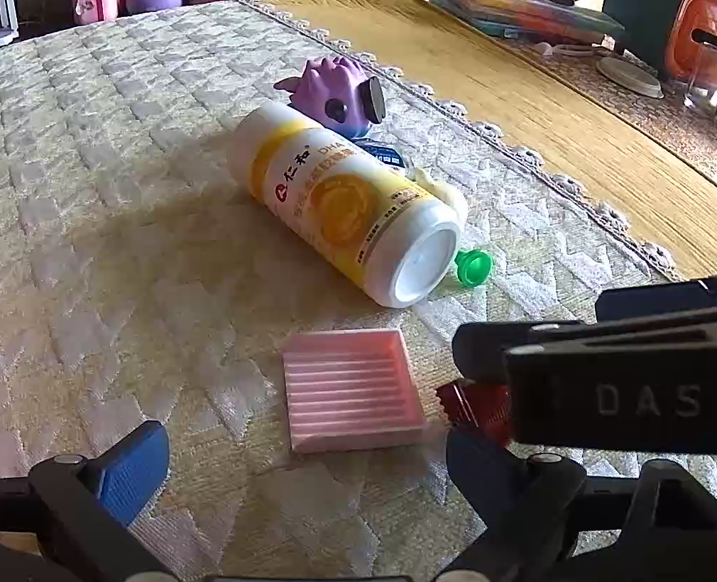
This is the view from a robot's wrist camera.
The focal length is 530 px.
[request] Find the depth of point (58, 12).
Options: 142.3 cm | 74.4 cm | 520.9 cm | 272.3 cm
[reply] 142.3 cm
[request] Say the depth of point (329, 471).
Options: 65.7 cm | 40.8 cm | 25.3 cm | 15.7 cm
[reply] 15.7 cm
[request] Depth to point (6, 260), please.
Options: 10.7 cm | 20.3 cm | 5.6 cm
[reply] 20.3 cm
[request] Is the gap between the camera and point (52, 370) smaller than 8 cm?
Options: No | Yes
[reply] No
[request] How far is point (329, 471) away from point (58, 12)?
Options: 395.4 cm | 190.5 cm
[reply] 190.5 cm
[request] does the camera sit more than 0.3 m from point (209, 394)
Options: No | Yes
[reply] No
